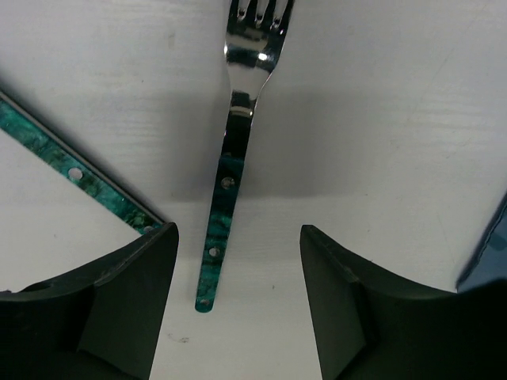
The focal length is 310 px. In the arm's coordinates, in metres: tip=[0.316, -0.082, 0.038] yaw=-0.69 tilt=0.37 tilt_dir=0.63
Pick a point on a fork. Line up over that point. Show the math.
Fork: at (238, 119)
Where the gripper would land: (237, 214)
Offset right in the image ≈ 0.000 m
Offset up in the image ≈ 0.050 m
Image right, in the arm's axes = (cos(yaw), sin(yaw)) = (cos(-0.69), sin(-0.69)) = (0.771, -0.637)
Image up, in the arm's axes = (-sin(yaw), cos(yaw)) = (0.637, 0.771)
Move = offset right * image right + offset up * image up = 0.000 * (0.771, -0.637) + 0.050 * (0.637, 0.771) = (0.032, 0.039) m
Goal = tip + move = (0.316, -0.082) + (0.032, 0.039) = (0.348, -0.043) m
Distance to move = sqrt(0.032^2 + 0.039^2) = 0.050 m
Lined up before moving (within 0.02 m)? 0.050 >= 0.02, so no
